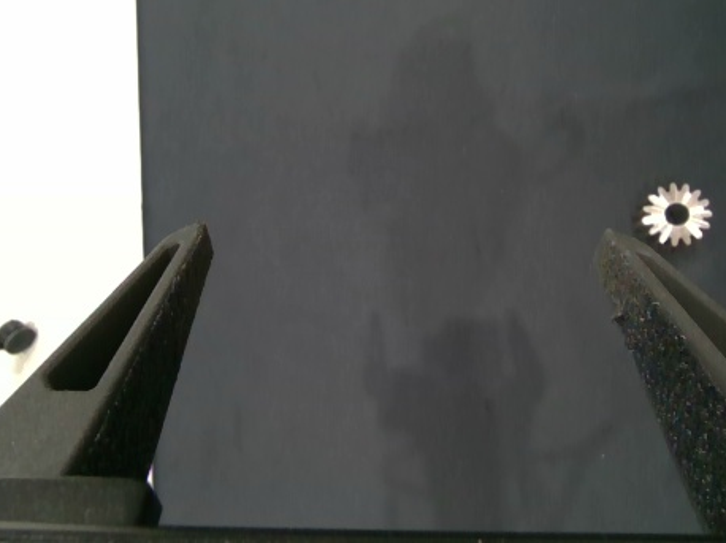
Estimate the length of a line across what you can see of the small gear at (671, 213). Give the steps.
Physical span ≈ 3.9 cm
Edges: (644, 210), (705, 218)
Span in pixels = √((705 − 644)² + (218 − 210)²) = 62 px
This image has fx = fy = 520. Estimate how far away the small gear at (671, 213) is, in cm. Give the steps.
Depth = focal length × physical span / span in pixels = 520 × 3.9 / 62 = 32.7 cm
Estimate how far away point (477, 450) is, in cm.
38.2
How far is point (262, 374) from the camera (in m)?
0.42
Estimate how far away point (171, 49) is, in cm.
46.3
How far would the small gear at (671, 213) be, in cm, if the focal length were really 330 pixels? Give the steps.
Depth = focal length × physical span / span in pixels = 330 × 3.9 / 62 = 20.8 cm
